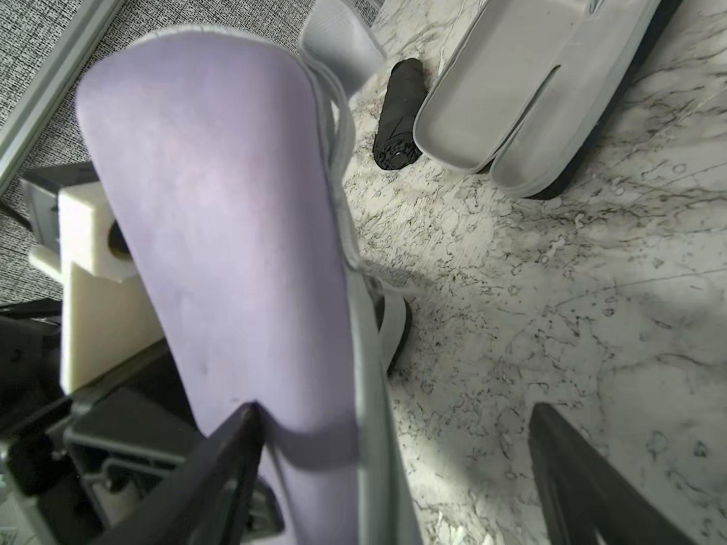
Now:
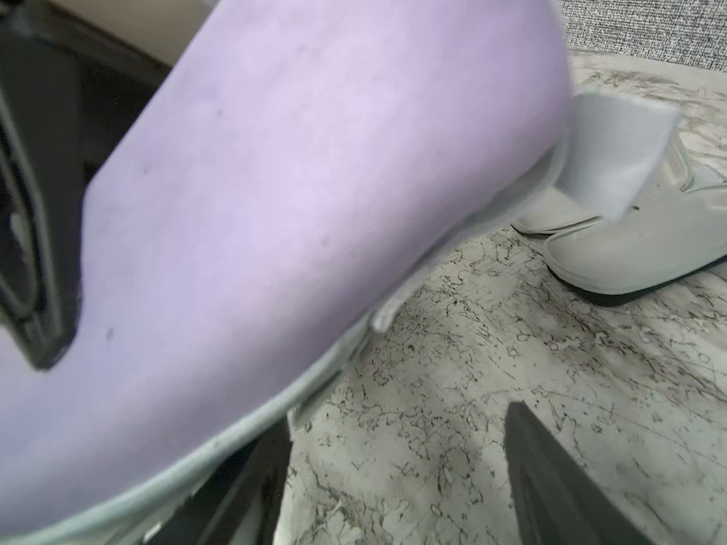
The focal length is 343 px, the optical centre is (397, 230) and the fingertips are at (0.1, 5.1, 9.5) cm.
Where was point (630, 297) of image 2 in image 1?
[582, 161]
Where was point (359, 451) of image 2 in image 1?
[436, 461]
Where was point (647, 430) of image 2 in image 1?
[654, 281]
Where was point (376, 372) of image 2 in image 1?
[422, 384]
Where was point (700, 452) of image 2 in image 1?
[711, 268]
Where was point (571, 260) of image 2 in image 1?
[524, 167]
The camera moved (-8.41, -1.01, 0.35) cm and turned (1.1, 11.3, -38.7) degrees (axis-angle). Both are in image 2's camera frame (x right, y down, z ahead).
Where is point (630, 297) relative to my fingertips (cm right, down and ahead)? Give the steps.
Same point in image 1: (582, 161)
Lens distortion: small
Corrected for the turn = (582, 161) rotated by (-1.1, -11.3, 38.7) degrees = (506, 272)
Disparity in x = 506 - 630 = -124 px
Pixels from centre = 506 - 397 = 109 px
Depth = (focal length * move right - pixels from centre * move ahead) / disparity = (343 * (-8.41) - 109 * 0.35) / (-124) = (-2884.63 - 38.15) / (-124) = -2922.78 / (-124) = 23.6 cm
Right of the camera: about 16.1 cm
Down from the camera: about 4.3 cm
Offset = (right, down, depth) - fingertips = (16.1, 4.3, 23.6) - (0.1, 5.1, 9.5) = (16.0, -0.8, 14.1) cm
Between the fingers? no
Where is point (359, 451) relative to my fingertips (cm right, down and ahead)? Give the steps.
Same point in image 1: (436, 461)
Lens distortion: small, but non-square pixels can throw off triangulation
Depth by eye: about 20.4 cm
Right of the camera: about -2.3 cm
Down from the camera: about 12.3 cm
Offset = (right, down, depth) - fingertips = (-2.3, 12.3, 20.4) - (0.1, 5.1, 9.5) = (-2.4, 7.2, 10.9) cm
Between the fingers? no
